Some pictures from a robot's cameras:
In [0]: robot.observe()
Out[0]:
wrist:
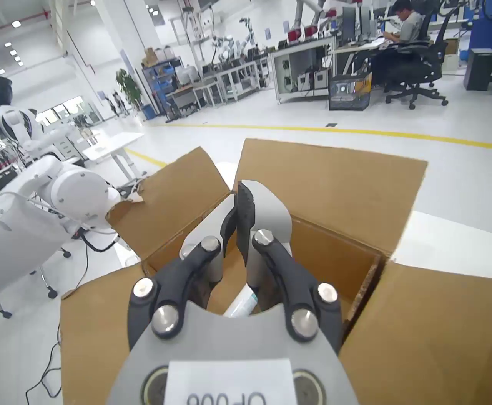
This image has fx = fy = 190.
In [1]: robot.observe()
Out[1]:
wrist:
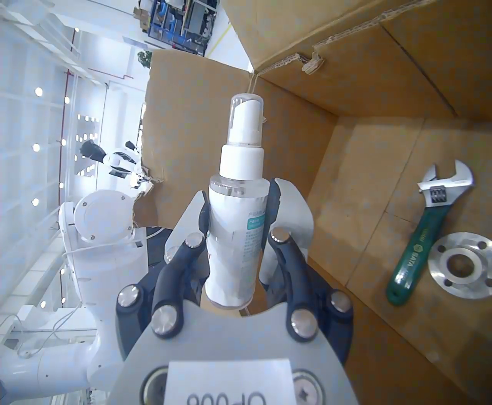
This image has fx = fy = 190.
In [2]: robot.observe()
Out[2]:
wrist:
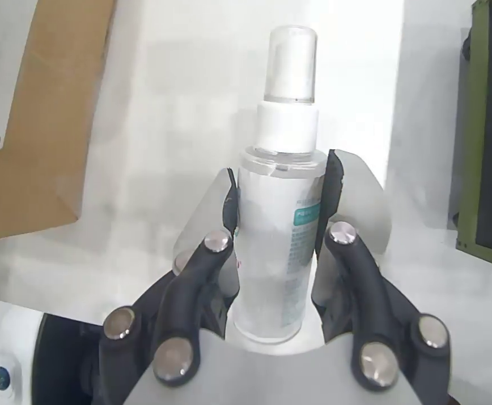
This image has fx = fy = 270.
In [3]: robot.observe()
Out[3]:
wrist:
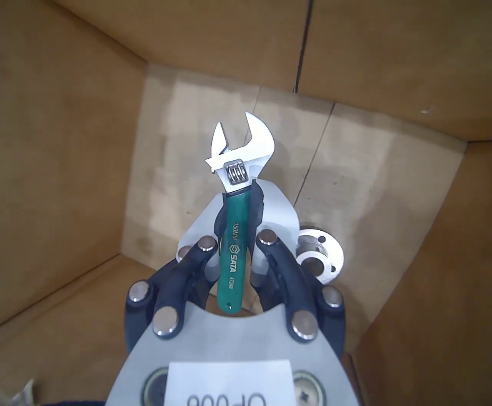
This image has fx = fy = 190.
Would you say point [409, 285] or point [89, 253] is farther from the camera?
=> point [89, 253]
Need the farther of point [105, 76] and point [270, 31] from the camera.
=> point [105, 76]
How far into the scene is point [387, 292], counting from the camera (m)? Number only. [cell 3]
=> 0.163
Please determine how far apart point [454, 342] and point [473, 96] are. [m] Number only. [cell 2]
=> 0.696
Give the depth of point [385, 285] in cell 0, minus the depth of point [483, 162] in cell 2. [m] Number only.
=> -0.407
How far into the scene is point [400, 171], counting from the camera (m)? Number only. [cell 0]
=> 0.212
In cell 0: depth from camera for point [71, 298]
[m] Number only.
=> 0.262
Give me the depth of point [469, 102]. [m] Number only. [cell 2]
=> 0.602
